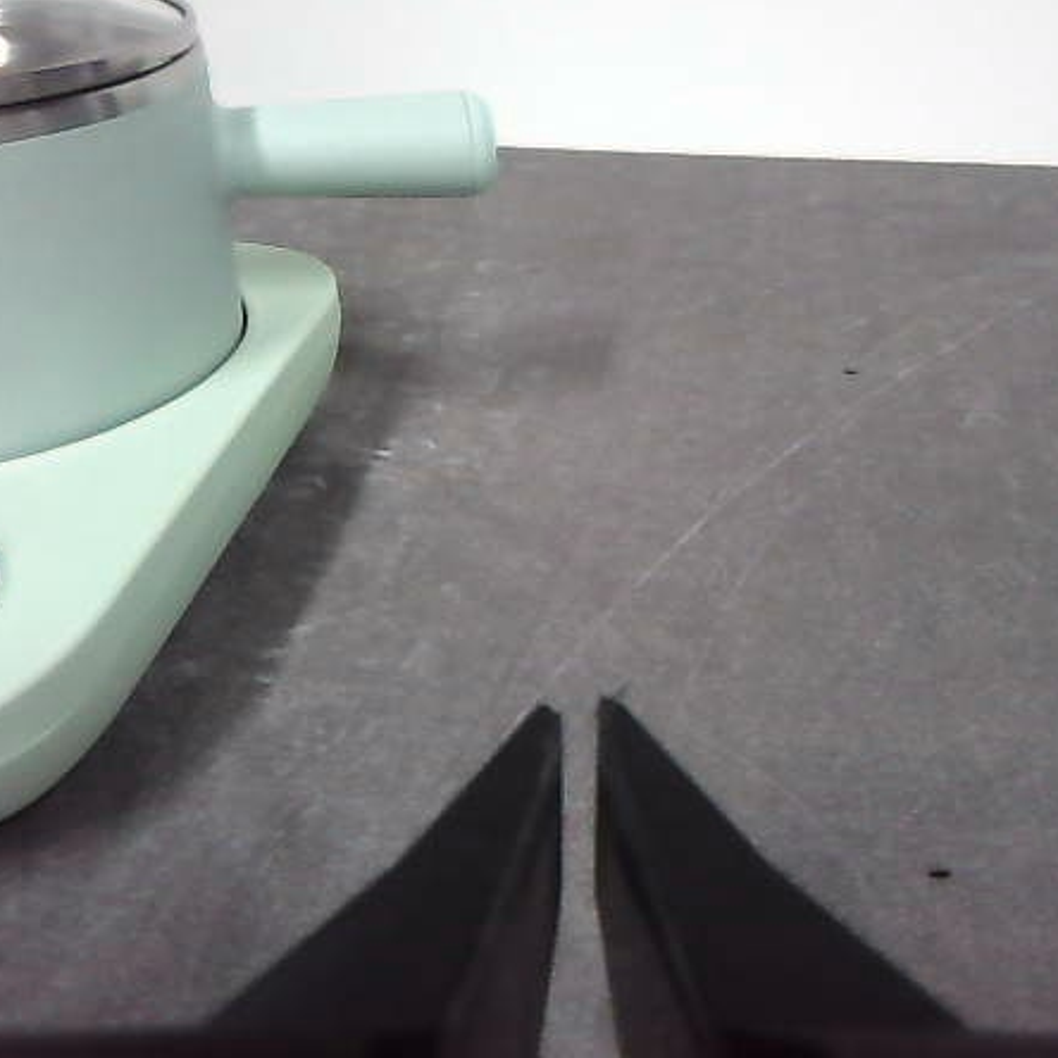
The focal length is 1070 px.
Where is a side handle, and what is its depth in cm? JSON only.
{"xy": [425, 141], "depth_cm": 32.9}
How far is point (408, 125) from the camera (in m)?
0.328
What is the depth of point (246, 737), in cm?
27.5
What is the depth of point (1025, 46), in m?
0.637
